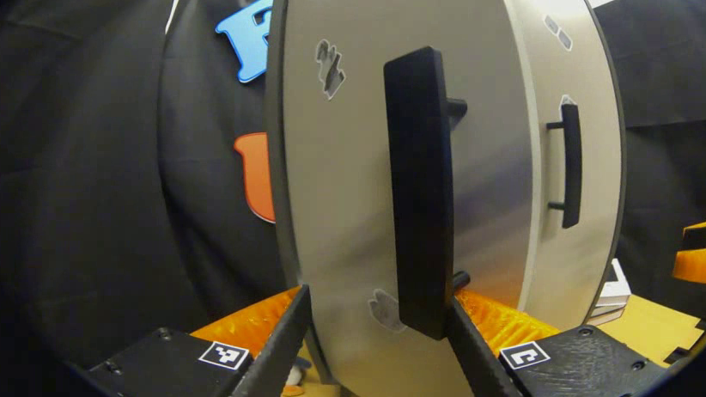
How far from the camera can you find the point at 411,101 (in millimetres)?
90

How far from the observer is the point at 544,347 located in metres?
0.055

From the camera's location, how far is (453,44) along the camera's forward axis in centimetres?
9.3

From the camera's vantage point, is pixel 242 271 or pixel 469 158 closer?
pixel 469 158

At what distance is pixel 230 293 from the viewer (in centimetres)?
81.6

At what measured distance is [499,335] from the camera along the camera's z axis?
7.3 centimetres

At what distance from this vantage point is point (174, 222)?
27.83 inches

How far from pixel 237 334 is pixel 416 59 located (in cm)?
12.9

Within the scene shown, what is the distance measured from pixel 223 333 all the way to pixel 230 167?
76.8 cm

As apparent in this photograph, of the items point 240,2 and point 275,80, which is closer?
point 275,80

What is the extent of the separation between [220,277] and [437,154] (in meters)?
0.912

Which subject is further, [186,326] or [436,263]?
[186,326]

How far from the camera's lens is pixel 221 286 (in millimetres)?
803

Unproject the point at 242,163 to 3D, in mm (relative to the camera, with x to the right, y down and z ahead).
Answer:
(-334, -109, 773)

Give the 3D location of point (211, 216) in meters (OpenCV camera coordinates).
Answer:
(-0.432, 0.074, 0.760)

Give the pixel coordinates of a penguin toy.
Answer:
[296, 376]

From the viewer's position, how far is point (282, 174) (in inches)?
11.31

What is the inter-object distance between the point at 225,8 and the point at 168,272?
3.146 ft
